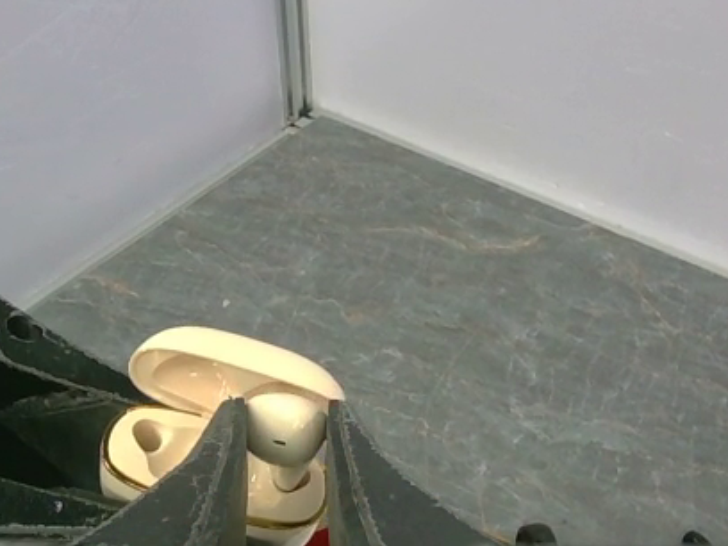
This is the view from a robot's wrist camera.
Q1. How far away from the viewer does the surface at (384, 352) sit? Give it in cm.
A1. 63.3 cm

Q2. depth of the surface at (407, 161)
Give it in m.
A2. 0.855 m

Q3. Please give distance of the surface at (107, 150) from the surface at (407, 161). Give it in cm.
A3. 34.8 cm

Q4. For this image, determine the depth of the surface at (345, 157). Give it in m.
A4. 0.862 m

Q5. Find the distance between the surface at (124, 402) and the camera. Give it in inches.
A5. 6.6 in

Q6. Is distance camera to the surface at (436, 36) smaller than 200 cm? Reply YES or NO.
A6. YES

